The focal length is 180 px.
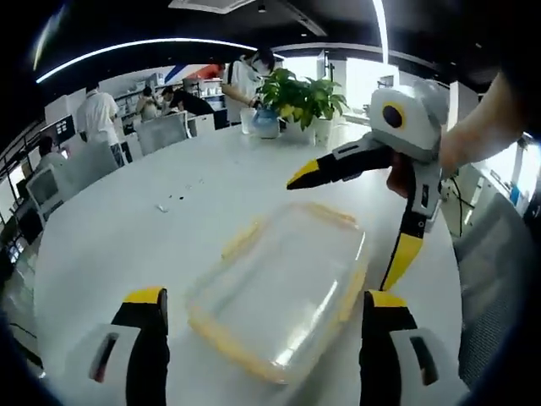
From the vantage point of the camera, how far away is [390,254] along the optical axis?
0.754 ft

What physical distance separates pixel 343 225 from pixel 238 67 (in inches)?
62.51

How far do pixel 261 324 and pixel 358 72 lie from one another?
228.74 inches

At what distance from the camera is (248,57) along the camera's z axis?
1.158m

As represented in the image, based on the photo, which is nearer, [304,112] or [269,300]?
[269,300]

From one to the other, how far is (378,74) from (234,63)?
4.352 meters

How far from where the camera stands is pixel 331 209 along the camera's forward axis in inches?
13.05

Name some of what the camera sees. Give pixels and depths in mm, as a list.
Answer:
- shared container [279,292]: 196 mm
- white table [128,228]: 288 mm

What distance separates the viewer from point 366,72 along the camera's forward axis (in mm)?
3299

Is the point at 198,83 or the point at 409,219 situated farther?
the point at 198,83

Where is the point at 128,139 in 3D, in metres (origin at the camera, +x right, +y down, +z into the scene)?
(-2.210, -1.094, 2.019)

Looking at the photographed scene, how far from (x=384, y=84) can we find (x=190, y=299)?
3702mm

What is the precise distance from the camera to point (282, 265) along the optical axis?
23.0 cm

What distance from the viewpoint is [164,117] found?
1.394 metres

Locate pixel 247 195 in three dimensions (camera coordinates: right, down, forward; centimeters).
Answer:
(-4.4, -2.9, 37.4)

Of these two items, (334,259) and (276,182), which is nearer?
(334,259)

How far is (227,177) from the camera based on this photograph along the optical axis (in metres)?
0.455

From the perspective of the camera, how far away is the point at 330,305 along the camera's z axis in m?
0.177
